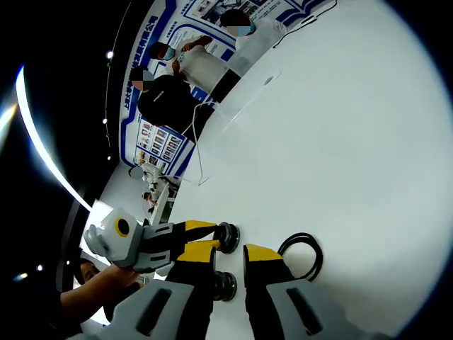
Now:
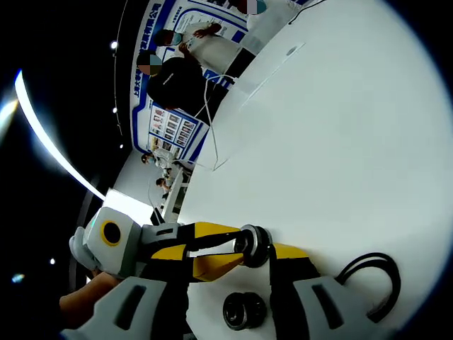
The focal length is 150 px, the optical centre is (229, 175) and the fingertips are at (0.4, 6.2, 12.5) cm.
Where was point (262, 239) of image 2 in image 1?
[232, 233]
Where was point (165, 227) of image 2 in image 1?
[162, 226]
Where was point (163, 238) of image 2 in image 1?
[161, 233]
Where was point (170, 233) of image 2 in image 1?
[167, 229]
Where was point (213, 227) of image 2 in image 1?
[198, 223]
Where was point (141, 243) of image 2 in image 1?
[143, 238]
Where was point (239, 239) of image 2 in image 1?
[217, 232]
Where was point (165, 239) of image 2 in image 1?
[163, 233]
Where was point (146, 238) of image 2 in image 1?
[147, 234]
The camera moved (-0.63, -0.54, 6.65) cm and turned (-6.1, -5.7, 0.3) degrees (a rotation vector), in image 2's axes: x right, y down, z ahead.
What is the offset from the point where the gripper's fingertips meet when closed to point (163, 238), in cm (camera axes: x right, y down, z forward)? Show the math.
Same point in image 1: (161, 233)
Lens distortion: noticeable, but triangulation still works here
Without the rotation = (161, 233) rotated by (6.1, 5.7, -0.3) degrees = (180, 214)
Disparity in y = 214 - 238 = -24 px
Pixels from centre = 214 - 175 = 39 px
Depth = (focal length · move down - pixels from centre · move ahead) / disparity = (150 · (-0.54) - 39 · 6.65) / (-24) = (-81 - 259.35) / (-24) = -340.35 / (-24) = 14.2 cm
Right of the camera ≈ -7.1 cm
Down from the camera ≈ 6.8 cm
From the fingertips = (right, down, depth) - fingertips = (-7.1, 6.8, 14.2) - (0.4, 6.2, 12.5) = (-7.5, 0.6, 1.7) cm
If I closed now, would that point be between the fingertips? no
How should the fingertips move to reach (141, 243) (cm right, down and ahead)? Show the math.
Same point in image 1: (143, 238)
Lens distortion: noticeable, but triangulation still works here
Without the rotation = (143, 238) rotated by (6.1, 5.7, -0.3) degrees = (165, 218)
Disparity in y = 218 - 243 = -25 px
Pixels from centre = 218 - 175 = 43 px
Depth = (focal length · move down - pixels from centre · move ahead) / disparity = (150 · (-0.54) - 43 · 6.65) / (-25) = (-81 - 285.95) / (-25) = -366.95 / (-25) = 14.7 cm
Right of the camera ≈ -10.8 cm
Down from the camera ≈ 8.3 cm
From the fingertips = (right, down, depth) - fingertips = (-10.8, 8.3, 14.7) - (0.4, 6.2, 12.5) = (-11.2, 2.1, 2.2) cm
If I closed now, would that point be between the fingertips? no
